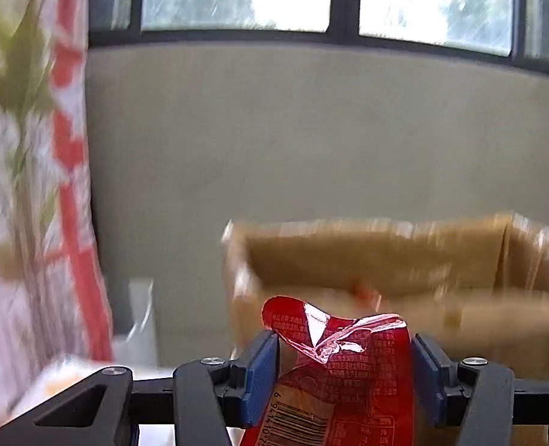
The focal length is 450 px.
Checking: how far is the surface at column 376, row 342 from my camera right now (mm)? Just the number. 133
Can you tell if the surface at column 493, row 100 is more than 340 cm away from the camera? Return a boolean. false
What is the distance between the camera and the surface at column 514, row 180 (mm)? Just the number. 1568
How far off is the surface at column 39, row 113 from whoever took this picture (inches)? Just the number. 23
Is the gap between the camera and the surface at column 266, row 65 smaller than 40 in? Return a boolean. false
